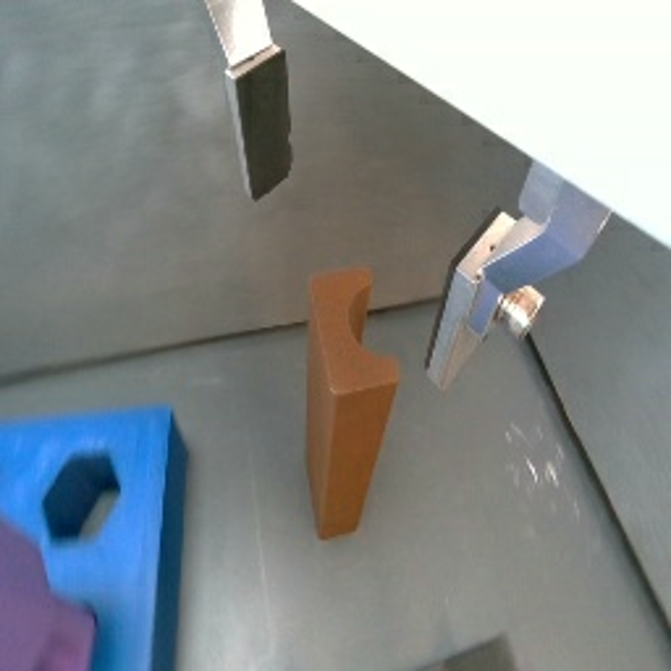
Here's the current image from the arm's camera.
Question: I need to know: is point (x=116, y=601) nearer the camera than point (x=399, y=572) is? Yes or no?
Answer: yes

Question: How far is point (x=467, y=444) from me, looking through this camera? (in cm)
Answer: 31.8 centimeters

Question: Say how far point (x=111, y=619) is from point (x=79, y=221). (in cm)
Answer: 21.3 centimeters

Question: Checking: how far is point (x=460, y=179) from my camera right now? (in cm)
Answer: 35.7 centimeters

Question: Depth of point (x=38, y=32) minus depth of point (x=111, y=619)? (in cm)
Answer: 7.4 centimeters

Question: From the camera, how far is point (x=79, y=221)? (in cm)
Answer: 30.5 centimeters

